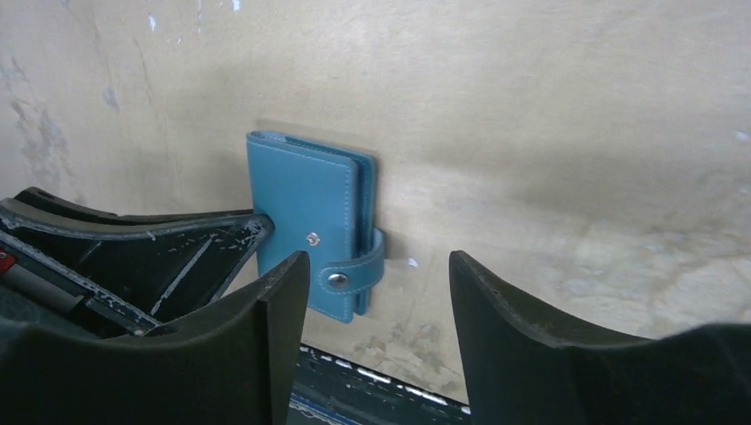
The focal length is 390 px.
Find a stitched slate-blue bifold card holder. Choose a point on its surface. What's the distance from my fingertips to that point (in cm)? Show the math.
Where the fingertips would meet: pixel (378, 258), depth ≈ 15.0 cm
Stitched slate-blue bifold card holder: pixel (311, 177), depth ≈ 19.9 cm
Forward = object depth − fingertip depth = 19.9 − 15.0 = 4.9 cm
Right of the fingertips ≈ -3.5 cm
Down from the fingertips ≈ -3.7 cm
Straight-line distance = √(forward² + right² + down²) = √(4.9² + (-3.5)² + (-3.7)²) = 7.1 cm
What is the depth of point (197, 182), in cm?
27.3
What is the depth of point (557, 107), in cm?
14.8
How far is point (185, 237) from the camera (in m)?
0.199
